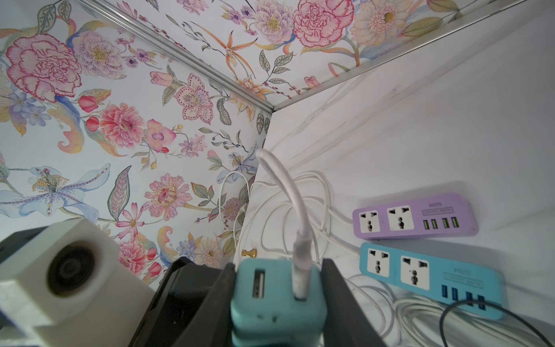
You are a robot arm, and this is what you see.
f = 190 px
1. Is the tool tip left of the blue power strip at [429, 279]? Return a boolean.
True
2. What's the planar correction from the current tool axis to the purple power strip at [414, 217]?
Right 21.1 centimeters, down 10.3 centimeters
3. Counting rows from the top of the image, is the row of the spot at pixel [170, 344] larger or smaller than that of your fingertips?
Larger
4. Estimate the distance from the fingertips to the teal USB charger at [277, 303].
Around 2.0 centimeters
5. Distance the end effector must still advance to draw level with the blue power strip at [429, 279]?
Around 10.5 centimeters
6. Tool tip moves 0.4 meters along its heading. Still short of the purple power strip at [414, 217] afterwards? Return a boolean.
False
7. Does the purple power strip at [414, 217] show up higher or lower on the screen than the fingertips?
Higher
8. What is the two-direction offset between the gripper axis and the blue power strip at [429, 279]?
Right 20.6 centimeters, down 14.9 centimeters
